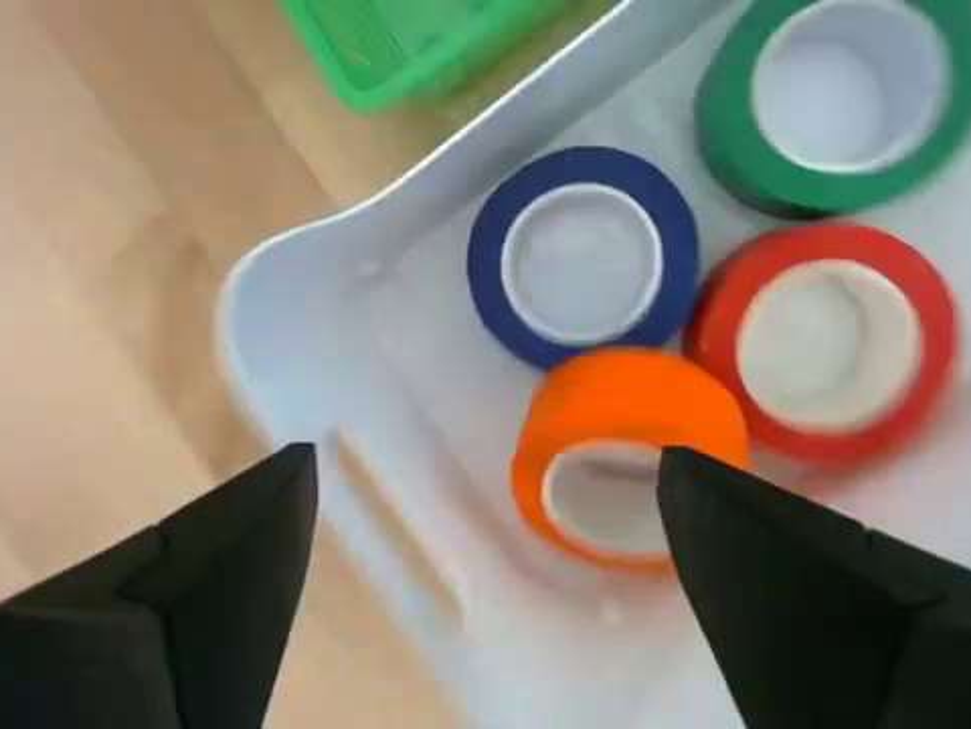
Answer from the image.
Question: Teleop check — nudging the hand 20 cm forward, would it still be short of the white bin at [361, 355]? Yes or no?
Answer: no

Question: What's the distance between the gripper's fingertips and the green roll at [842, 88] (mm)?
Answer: approximately 139 mm

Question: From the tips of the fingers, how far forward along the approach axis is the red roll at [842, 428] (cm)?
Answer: approximately 5.4 cm

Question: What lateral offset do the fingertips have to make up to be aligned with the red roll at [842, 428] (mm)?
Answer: right 94 mm

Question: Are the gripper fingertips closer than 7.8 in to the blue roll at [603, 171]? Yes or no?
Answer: yes

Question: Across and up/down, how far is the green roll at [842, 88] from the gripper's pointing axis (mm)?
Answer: right 93 mm, up 62 mm

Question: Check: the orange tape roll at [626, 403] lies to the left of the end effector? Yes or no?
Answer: no

